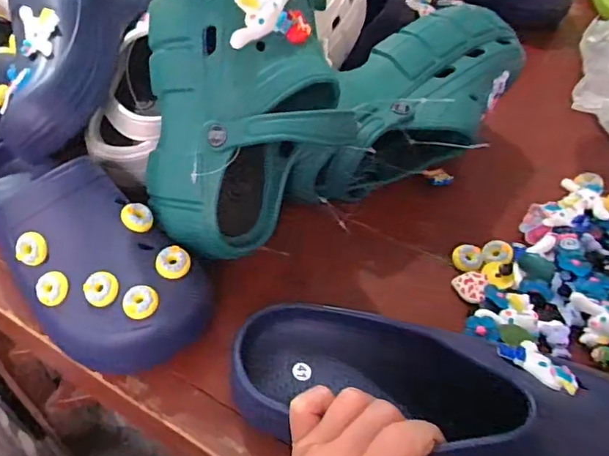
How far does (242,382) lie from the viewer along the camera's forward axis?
0.33 m

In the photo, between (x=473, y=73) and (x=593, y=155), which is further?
(x=593, y=155)

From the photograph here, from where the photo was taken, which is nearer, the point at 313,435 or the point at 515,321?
the point at 313,435

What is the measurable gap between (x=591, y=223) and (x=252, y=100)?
31.4 cm

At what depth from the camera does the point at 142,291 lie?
33.1cm

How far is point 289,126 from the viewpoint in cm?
35.3

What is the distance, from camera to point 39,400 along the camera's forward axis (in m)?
0.82

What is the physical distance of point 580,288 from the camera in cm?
42.9

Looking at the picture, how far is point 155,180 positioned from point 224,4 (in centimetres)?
13.3

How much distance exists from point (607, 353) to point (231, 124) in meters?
0.32

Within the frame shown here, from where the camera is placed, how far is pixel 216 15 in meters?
0.35

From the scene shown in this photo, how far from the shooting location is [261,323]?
35.7 cm

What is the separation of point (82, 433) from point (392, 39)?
100.3cm

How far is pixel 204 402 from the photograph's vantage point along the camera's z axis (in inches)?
13.85

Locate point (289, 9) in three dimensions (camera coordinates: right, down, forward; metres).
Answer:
(-0.014, -0.153, 0.369)

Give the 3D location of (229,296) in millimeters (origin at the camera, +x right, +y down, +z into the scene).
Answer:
(-64, 56, 410)

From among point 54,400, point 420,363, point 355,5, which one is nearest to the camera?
point 420,363

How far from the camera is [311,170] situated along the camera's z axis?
17.14 inches

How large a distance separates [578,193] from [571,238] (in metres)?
0.07

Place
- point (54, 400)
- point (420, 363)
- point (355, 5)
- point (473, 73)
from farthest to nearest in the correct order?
point (54, 400)
point (355, 5)
point (473, 73)
point (420, 363)

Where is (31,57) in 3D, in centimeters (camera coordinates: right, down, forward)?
(-21.7, -13.5, 38.0)

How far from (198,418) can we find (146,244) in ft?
0.43

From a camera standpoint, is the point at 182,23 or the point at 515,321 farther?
the point at 515,321
